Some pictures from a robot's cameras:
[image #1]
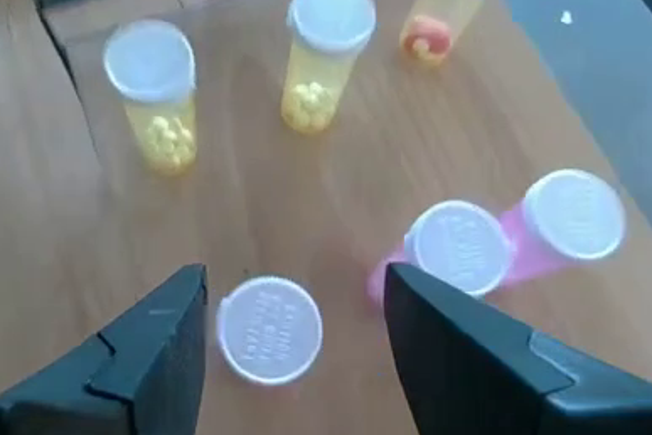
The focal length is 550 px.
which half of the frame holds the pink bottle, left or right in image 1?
Right
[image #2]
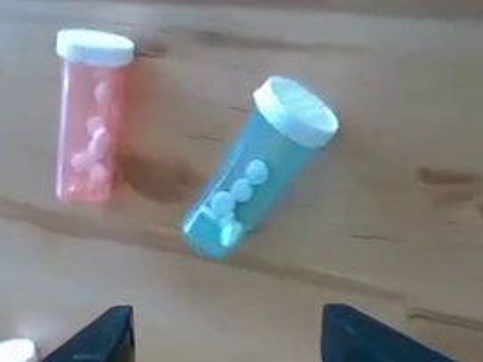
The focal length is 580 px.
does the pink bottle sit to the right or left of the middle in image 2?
Left
